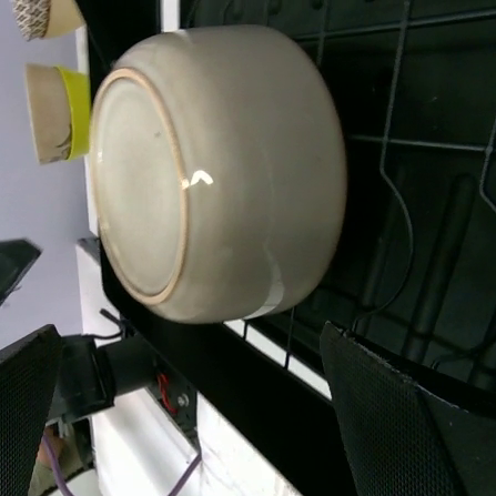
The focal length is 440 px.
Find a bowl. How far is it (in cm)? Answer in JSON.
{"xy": [220, 163], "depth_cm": 15.1}
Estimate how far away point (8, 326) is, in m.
0.736
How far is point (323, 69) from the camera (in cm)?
21.3
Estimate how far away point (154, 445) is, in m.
0.608
